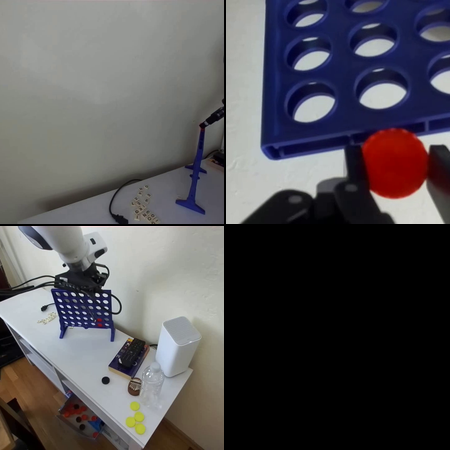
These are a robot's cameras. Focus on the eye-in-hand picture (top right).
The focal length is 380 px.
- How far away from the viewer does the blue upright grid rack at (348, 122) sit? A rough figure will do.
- Around 17cm
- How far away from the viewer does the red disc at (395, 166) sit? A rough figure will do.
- Around 16cm
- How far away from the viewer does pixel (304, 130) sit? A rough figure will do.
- Around 18cm
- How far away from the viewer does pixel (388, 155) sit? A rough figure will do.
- Around 16cm
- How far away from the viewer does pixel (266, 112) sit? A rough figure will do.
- Around 19cm
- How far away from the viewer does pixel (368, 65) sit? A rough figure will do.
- Around 19cm
